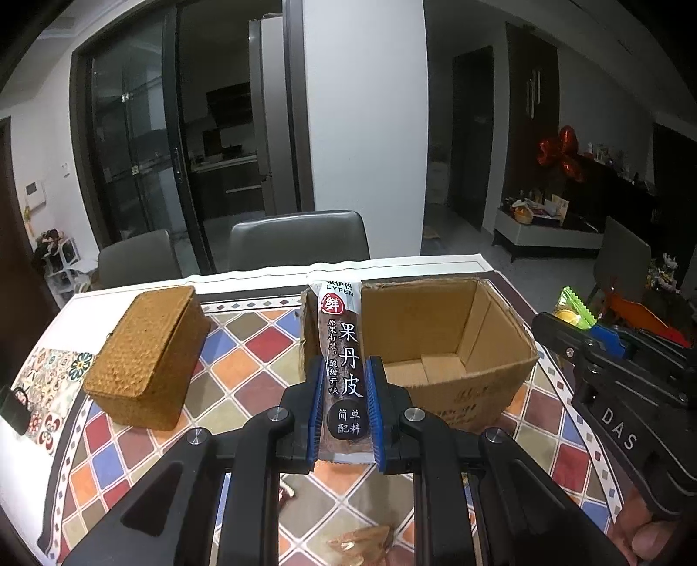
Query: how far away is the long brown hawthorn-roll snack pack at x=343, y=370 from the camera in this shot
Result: 110 mm
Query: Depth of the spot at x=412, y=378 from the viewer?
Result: 374 mm
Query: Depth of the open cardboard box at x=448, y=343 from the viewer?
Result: 389 mm
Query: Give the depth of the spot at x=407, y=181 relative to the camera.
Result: 1290 mm
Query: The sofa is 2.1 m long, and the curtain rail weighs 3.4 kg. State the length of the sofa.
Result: 2.1 m
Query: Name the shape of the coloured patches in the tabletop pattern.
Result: Diamonds
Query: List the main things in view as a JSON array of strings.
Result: ["snack pack", "open cardboard box", "woven box", "patterned table covering", "chairs", "black gripper arms", "green and yellow packet", "sliding glass door"]
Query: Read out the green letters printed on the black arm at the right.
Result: The letters are white, and read DAS.
